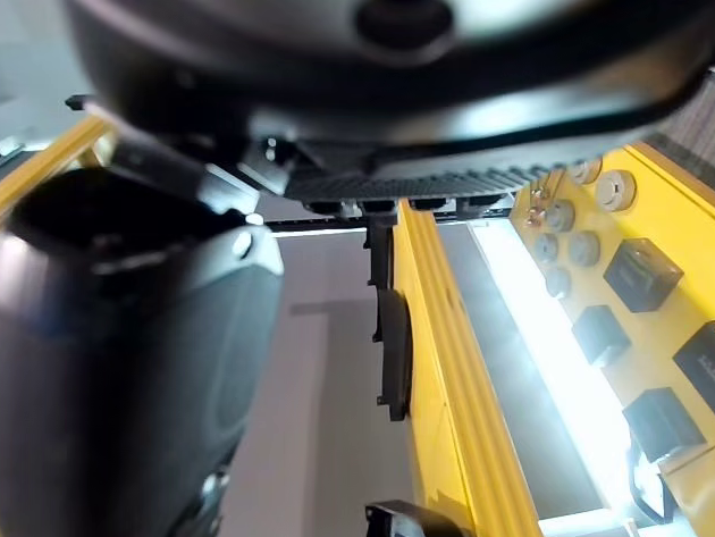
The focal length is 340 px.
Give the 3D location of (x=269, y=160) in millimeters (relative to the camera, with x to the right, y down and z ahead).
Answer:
(-16, -19, 63)

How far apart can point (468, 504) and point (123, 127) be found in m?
0.283

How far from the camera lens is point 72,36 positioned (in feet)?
0.162

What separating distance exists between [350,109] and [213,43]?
0.76 inches

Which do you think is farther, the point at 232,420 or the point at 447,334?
the point at 447,334

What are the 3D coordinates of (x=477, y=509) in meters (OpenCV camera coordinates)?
(0.081, 0.164, 0.227)

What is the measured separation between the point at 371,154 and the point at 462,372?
272 mm

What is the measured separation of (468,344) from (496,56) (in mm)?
296

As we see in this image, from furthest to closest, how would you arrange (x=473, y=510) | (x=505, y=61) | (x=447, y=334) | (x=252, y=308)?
(x=447, y=334) → (x=473, y=510) → (x=252, y=308) → (x=505, y=61)

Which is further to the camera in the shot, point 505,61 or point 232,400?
point 232,400

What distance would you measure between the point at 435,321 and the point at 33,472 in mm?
306

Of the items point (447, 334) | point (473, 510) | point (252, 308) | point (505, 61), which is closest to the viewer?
point (505, 61)

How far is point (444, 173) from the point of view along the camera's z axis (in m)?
0.066

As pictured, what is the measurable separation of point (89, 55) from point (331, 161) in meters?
0.038

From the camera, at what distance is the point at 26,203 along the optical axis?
4.8 cm

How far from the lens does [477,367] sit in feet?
0.978

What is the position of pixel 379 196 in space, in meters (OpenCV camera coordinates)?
(0.005, -0.016, 0.080)

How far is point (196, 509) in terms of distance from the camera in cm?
7.0

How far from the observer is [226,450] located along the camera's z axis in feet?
0.244

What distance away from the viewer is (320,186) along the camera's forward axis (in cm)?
7.5

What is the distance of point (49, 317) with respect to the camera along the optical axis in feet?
0.149

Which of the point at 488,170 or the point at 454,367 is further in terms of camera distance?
the point at 454,367

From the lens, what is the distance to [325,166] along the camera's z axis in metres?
0.066
